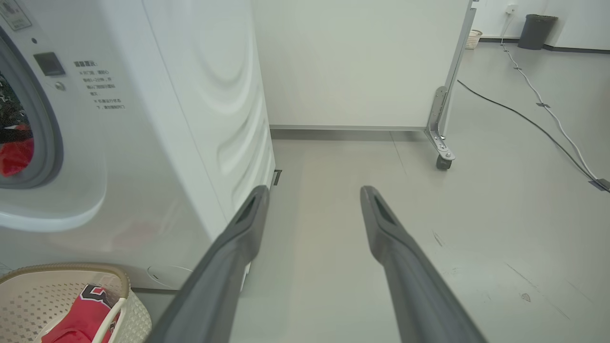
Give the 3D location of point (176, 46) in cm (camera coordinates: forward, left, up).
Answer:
(26.4, 14.5, 16.3)

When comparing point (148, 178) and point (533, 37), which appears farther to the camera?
point (533, 37)

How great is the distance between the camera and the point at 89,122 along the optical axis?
0.837 ft

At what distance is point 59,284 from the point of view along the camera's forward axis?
0.435 metres

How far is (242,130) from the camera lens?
501 mm

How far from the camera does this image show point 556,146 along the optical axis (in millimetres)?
917

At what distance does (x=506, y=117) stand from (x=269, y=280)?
136.1cm

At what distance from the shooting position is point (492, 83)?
4.938ft

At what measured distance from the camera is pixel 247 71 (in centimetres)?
53.6

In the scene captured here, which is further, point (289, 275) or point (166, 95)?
point (289, 275)

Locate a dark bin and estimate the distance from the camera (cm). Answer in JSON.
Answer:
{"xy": [536, 31], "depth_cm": 220.7}

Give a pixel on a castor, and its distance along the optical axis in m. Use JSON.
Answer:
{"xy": [442, 162], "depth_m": 0.794}

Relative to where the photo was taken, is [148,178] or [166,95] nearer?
[166,95]

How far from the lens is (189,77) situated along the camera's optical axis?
295 mm

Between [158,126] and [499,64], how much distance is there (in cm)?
256.7

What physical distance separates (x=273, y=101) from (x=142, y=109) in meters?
0.689

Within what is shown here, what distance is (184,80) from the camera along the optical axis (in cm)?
28.2

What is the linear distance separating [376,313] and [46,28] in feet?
2.021

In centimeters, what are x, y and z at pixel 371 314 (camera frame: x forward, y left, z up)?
(47.6, -14.1, -26.2)
